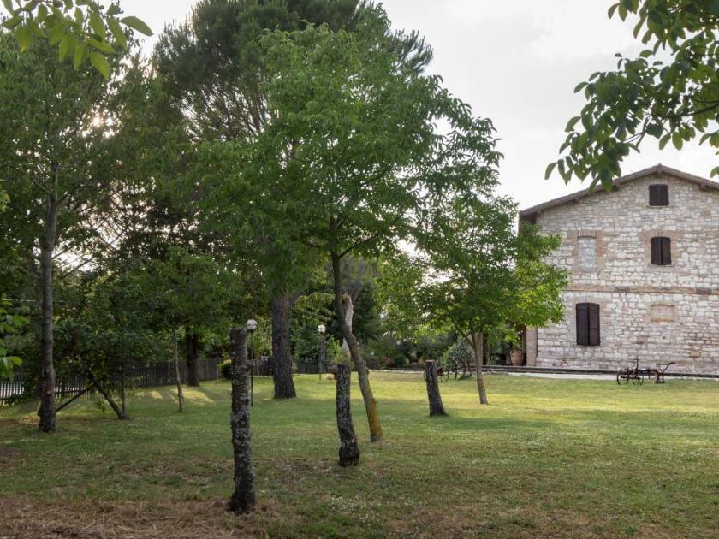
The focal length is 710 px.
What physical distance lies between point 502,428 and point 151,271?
29.6 feet

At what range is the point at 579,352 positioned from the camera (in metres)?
32.9

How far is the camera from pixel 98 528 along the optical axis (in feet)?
19.0

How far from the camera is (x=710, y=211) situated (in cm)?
3263

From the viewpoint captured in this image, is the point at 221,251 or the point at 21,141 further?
the point at 221,251

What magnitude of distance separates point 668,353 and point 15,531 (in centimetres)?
3126

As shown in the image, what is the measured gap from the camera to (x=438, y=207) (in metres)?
10.5

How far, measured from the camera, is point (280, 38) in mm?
11094

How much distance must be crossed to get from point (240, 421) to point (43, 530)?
1.89 meters

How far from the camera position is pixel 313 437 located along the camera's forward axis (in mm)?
11895

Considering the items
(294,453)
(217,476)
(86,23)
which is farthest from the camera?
(294,453)

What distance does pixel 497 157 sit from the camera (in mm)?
10483

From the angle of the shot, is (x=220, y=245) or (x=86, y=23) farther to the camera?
(x=220, y=245)

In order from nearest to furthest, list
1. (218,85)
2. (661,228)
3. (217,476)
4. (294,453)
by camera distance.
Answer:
(217,476) → (294,453) → (218,85) → (661,228)

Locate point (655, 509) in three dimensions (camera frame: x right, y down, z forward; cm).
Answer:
(268, 218, 690)

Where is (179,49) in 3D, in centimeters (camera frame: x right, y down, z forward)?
(-564, -691, 2160)

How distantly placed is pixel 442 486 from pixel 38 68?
9531 mm

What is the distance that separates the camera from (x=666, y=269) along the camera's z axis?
3259cm

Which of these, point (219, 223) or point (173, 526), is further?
point (219, 223)

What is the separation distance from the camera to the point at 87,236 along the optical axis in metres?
15.6

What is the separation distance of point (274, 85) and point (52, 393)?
733cm

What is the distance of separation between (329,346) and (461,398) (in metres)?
17.2

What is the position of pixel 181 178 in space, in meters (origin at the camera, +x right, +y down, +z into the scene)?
(-2.78, -1.42, 10.81)
